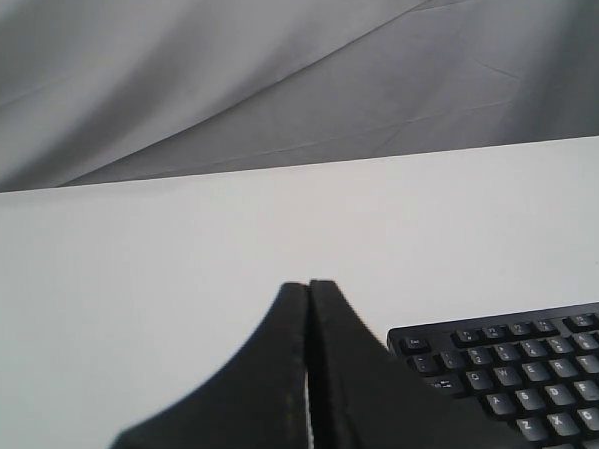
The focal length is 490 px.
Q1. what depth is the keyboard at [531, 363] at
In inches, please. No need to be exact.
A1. about 13 inches

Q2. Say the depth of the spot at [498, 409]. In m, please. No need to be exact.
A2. about 0.30 metres

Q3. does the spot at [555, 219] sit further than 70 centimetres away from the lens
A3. no

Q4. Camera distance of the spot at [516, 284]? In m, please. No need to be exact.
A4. about 0.43 metres

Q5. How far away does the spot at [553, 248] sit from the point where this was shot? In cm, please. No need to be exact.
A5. about 47 centimetres

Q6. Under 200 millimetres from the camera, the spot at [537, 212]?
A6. no

